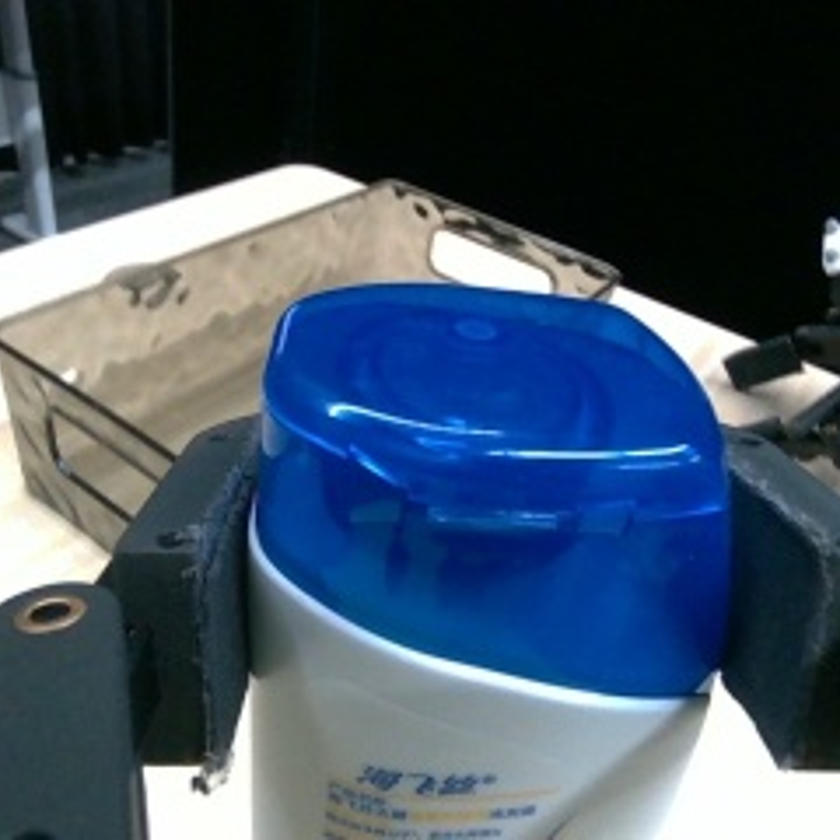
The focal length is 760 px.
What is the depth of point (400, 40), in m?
1.34
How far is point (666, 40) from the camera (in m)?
1.09
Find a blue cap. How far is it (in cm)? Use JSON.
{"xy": [495, 498], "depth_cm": 7.0}
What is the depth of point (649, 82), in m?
1.13
